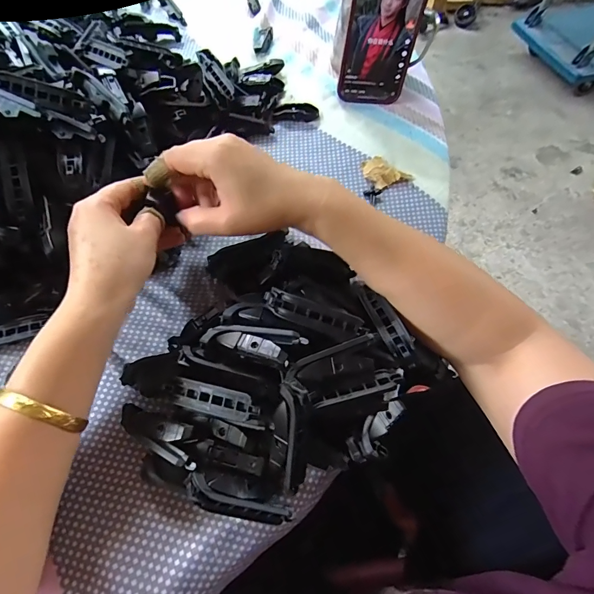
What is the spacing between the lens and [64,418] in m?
0.211

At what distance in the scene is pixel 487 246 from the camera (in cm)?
141.4

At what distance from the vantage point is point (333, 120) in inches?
16.95

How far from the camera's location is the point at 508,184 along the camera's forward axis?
1.584 m

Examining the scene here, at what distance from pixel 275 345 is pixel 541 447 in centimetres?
17.7

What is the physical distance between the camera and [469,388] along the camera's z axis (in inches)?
12.76

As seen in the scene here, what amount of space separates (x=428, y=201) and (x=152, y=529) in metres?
0.371

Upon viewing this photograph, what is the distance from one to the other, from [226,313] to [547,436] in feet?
0.716

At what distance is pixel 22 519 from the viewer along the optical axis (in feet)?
0.663

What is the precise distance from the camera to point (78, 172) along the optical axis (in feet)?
0.942

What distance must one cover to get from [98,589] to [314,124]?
454 millimetres

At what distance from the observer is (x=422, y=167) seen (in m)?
0.406

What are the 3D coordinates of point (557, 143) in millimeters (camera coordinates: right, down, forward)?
(1115, -665, 1669)

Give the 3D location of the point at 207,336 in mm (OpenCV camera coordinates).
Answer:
(-63, 27, 257)

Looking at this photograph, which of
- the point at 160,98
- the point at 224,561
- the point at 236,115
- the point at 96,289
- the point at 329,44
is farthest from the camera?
the point at 329,44

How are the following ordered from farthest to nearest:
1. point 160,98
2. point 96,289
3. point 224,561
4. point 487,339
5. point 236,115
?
point 236,115
point 160,98
point 487,339
point 224,561
point 96,289

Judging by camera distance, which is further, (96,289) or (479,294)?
(479,294)

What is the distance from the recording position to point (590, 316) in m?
1.300

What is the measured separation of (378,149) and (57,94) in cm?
31.1

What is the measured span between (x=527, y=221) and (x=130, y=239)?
1611mm

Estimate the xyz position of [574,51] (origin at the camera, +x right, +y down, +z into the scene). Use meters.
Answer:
(1.237, -1.109, 1.739)

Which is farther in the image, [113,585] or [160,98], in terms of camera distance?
[160,98]

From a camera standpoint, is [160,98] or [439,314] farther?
[160,98]
